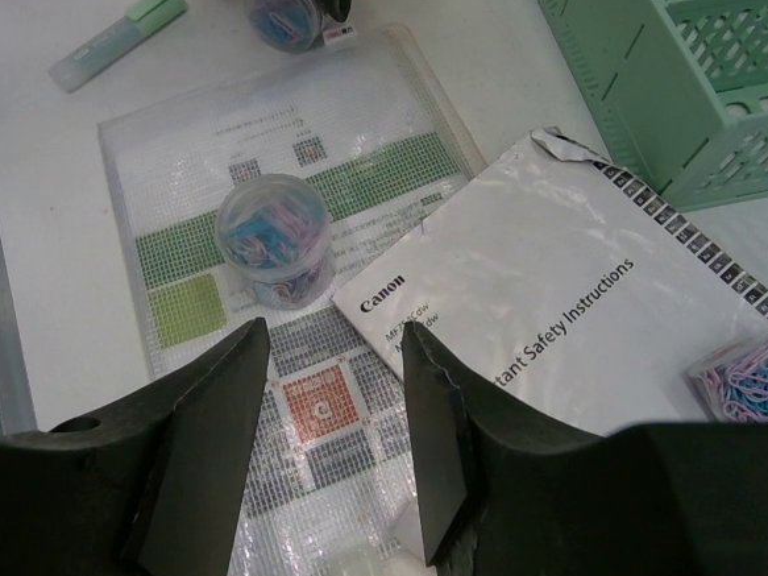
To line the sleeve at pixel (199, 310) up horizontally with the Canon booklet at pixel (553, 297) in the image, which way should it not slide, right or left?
Left.

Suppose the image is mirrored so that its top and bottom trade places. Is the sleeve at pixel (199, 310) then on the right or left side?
Left.

